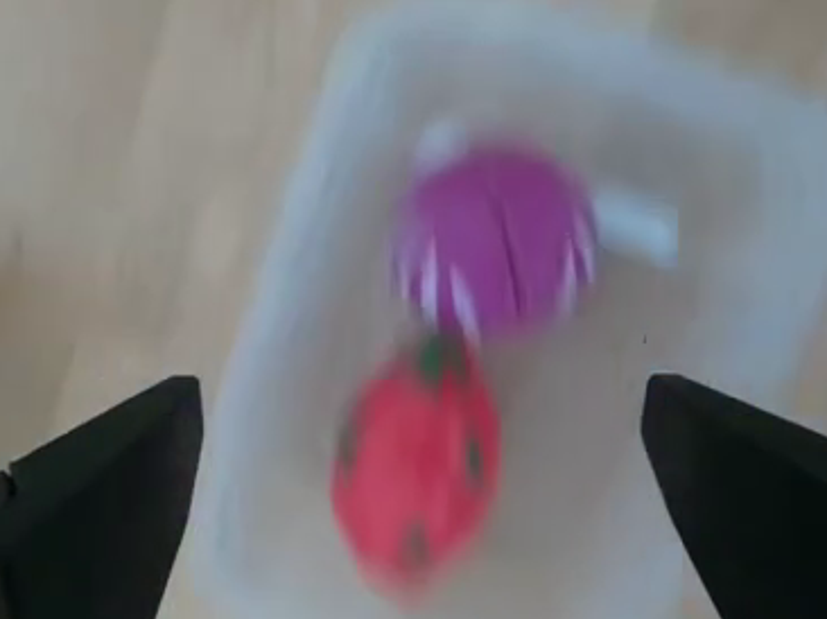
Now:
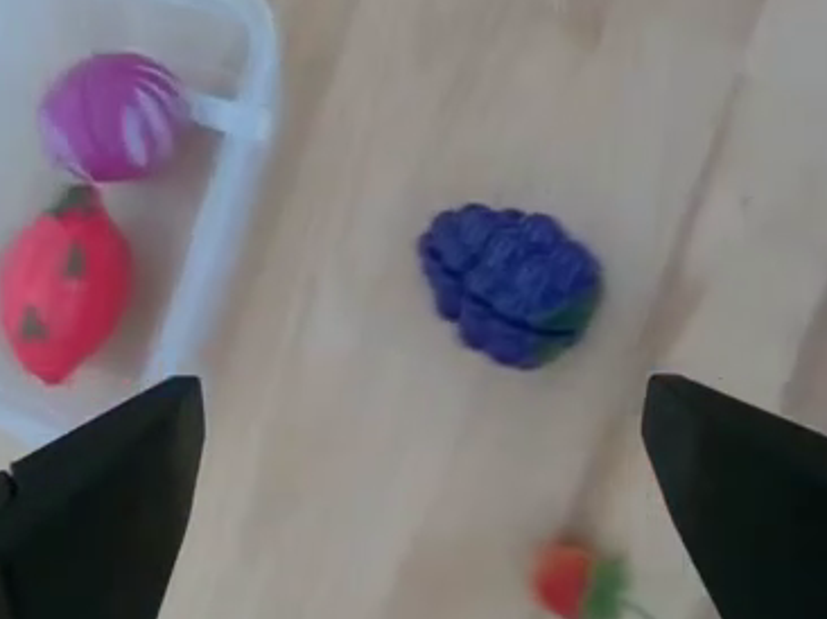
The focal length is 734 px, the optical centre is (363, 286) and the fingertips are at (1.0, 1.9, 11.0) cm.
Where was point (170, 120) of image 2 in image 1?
[601, 257]
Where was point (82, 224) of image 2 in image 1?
[460, 397]
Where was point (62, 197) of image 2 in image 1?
[419, 353]
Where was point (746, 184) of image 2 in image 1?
out of view
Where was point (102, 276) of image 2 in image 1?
[482, 461]
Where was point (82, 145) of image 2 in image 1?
[493, 296]
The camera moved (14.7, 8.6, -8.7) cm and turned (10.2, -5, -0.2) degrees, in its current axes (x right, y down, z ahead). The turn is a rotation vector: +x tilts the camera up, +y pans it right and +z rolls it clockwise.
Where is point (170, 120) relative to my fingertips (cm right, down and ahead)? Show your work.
Same point in image 1: (601, 257)
Lens distortion: small
Without the rotation = (601, 257) rotated by (-10.2, 5, 0.2) degrees = (677, 391)
Disparity in x = 677 - 170 = 507 px
Pixels from centre = 677 - 363 = 314 px
Depth = (focal length × move right - pixels from centre × move ahead) / disparity = (734 × 14.7 - 314 × (-8.7)) / 507 = (10789.8 - (-2731.8)) / 507 = 13521.6 / 507 = 26.7 cm
Right of the camera = (x - centre x) × depth / focal length = (170 - 363) × 26.7 / 734 = -7.0 cm
Down from the camera = (y - centre y) × depth / focal length = (120 - 286) × 26.7 / 734 = -6.0 cm
From the fingertips = (right, down, depth) - fingertips = (-7.0, -6.0, 26.7) - (1.0, 1.9, 11.0) = (-8.0, -7.9, 15.7) cm
Between the fingers? no
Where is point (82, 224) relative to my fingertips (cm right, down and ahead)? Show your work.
Same point in image 1: (460, 397)
Lens distortion: small
Without the rotation = (460, 397) rotated by (-10.2, 5, 0.2) degrees = (532, 539)
Disparity in x = 532 - 82 = 450 px
Pixels from centre = 532 - 363 = 169 px
Depth = (focal length × move right - pixels from centre × move ahead) / disparity = (734 × 14.7 - 169 × (-8.7)) / 450 = (10789.8 - (-1470.3)) / 450 = 12260.1 / 450 = 27.2 cm
Right of the camera = (x - centre x) × depth / focal length = (82 - 363) × 27.2 / 734 = -10.4 cm
Down from the camera = (y - centre y) × depth / focal length = (224 - 286) × 27.2 / 734 = -2.3 cm
From the fingertips = (right, down, depth) - fingertips = (-10.4, -2.3, 27.2) - (1.0, 1.9, 11.0) = (-11.4, -4.2, 16.2) cm
Between the fingers? no
